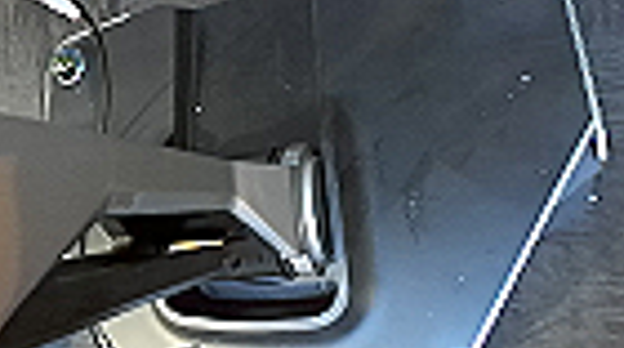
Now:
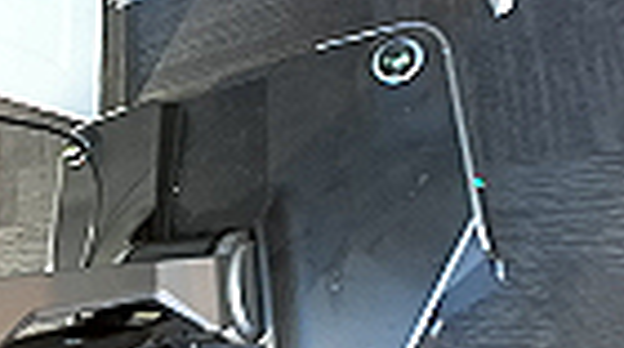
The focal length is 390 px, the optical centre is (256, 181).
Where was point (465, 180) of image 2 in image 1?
[581, 77]
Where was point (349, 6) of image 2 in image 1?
out of view
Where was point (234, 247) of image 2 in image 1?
[302, 159]
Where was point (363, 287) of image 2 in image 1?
[451, 208]
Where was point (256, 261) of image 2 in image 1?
[322, 179]
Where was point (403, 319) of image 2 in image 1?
[505, 242]
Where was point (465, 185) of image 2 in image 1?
[581, 83]
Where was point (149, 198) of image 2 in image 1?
[166, 119]
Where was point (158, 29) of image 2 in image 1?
out of view
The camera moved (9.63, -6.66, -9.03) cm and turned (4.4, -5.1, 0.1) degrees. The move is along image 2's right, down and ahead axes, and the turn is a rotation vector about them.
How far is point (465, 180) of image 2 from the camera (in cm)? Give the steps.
Same point in image 1: (581, 77)
Lens distortion: small
With the camera's turn undone = (581, 77) rotated by (-4.4, 5.1, -0.1) degrees = (638, 101)
Disparity in x = 638 - 465 = 173 px
Pixels from centre = 638 - 256 = 382 px
Depth = (focal length · move right - pixels from centre · move ahead) / disparity = (390 · 9.63 - 382 · (-9.03)) / 173 = (3755.7 - (-3449.46)) / 173 = 7205.16 / 173 = 41.6 cm
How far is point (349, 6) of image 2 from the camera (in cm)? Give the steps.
Same point in image 1: out of view, so can't triangulate
Estimated depth ≈ 81.3 cm
